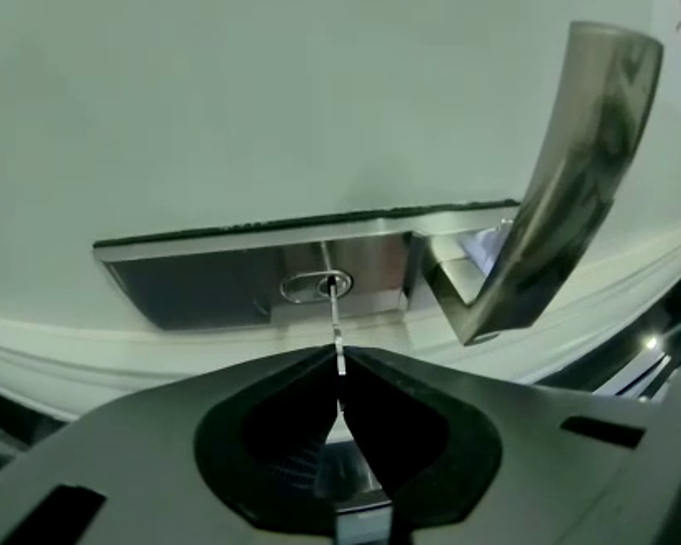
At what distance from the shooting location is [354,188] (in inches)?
4.21

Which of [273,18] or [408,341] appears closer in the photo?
[273,18]

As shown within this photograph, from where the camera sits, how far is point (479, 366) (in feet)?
0.623

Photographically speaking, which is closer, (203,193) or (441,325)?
(203,193)

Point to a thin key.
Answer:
(336, 325)

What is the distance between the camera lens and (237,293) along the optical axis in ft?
0.432

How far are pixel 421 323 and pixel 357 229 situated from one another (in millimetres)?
94

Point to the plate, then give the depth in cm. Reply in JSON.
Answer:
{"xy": [217, 275], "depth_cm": 12.1}

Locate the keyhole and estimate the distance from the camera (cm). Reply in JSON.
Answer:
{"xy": [316, 287], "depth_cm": 13.6}

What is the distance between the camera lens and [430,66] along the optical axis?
0.239ft

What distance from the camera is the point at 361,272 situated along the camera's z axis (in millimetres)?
133

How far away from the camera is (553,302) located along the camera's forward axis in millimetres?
183

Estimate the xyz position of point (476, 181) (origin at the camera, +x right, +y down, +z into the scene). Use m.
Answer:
(0.072, -0.045, 0.115)

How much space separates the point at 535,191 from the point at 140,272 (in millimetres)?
178

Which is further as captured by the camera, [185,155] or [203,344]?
[203,344]

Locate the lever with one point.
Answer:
(573, 181)

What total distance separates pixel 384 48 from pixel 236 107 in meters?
0.059

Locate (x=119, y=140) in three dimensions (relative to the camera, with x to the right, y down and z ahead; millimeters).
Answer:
(-91, -50, 71)

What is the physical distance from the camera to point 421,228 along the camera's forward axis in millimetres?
119

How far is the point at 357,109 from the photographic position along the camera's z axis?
82 mm

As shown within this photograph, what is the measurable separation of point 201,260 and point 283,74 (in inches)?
3.59
